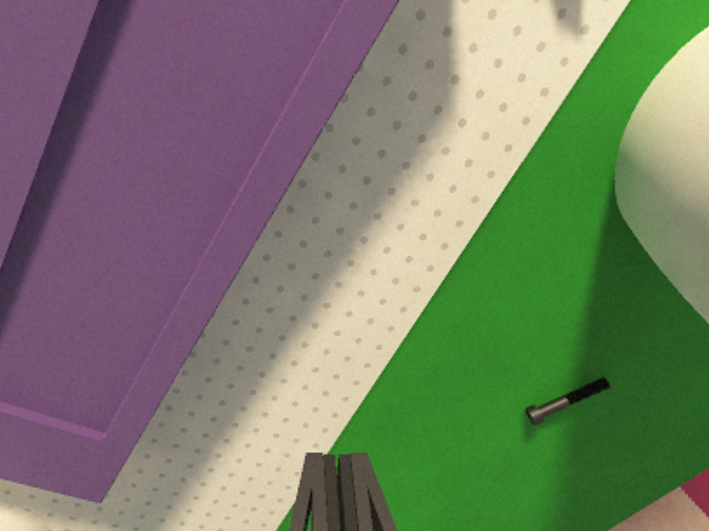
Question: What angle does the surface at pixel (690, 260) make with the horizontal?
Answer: 79°

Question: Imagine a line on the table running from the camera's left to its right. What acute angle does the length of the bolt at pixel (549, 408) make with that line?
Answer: 25°

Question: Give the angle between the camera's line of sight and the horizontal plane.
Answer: 61°

